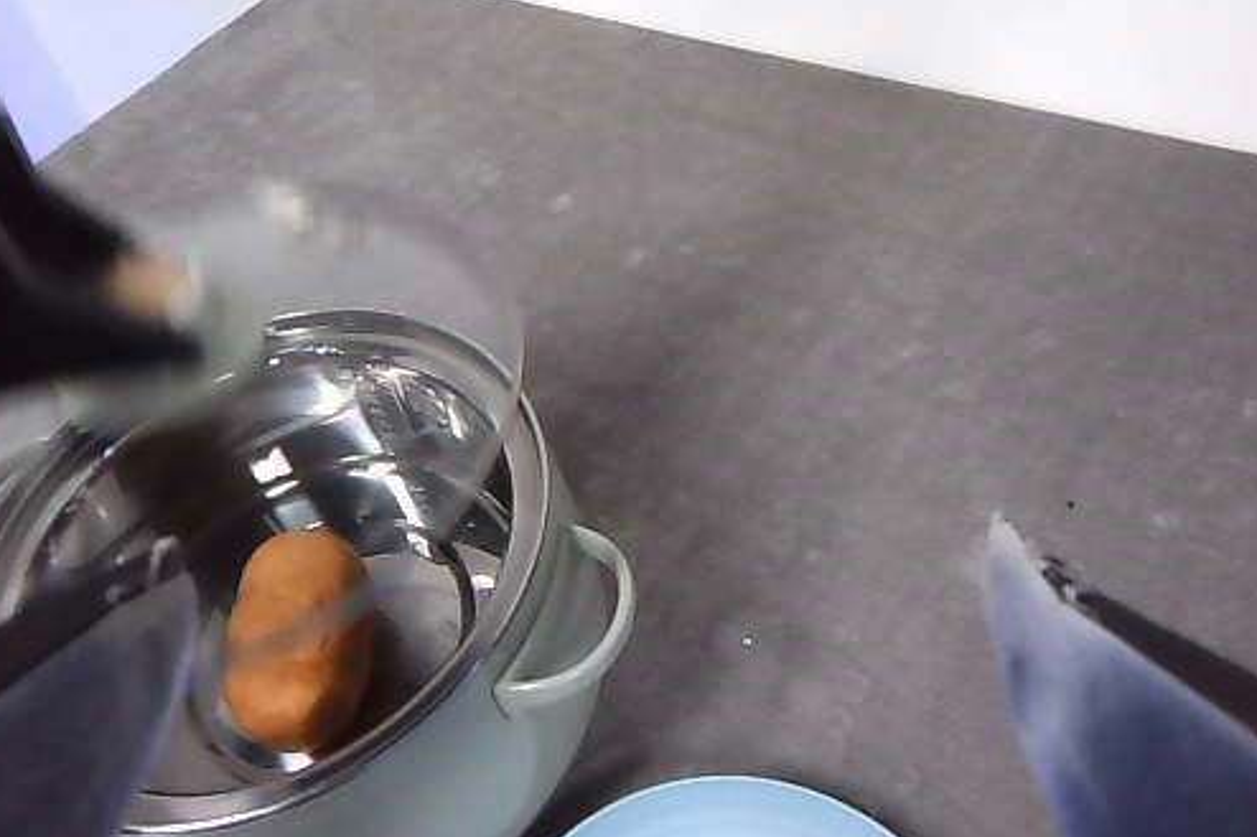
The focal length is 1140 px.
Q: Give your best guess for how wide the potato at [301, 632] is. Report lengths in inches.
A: 2.3 in
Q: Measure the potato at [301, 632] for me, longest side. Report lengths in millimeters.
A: 89 mm
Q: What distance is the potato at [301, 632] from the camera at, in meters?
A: 0.449 m
